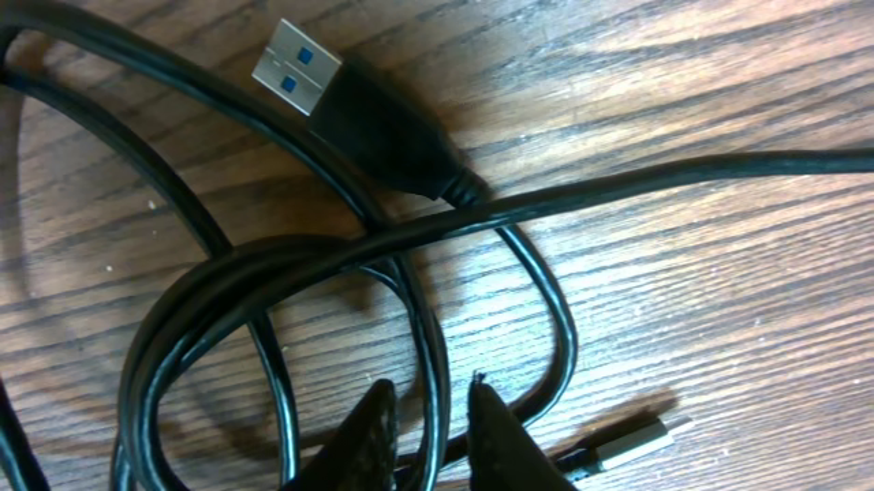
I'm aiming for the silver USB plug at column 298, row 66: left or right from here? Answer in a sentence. With respect to the fingers, the silver USB plug at column 298, row 66 is located on the left.
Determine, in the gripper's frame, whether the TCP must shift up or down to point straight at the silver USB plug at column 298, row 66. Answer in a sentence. To aim directly at the silver USB plug at column 298, row 66, the end effector must shift, in its own frame, up.
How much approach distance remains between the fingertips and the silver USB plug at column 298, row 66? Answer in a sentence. To be level with the silver USB plug at column 298, row 66, the gripper must still advance 0.019 meters.
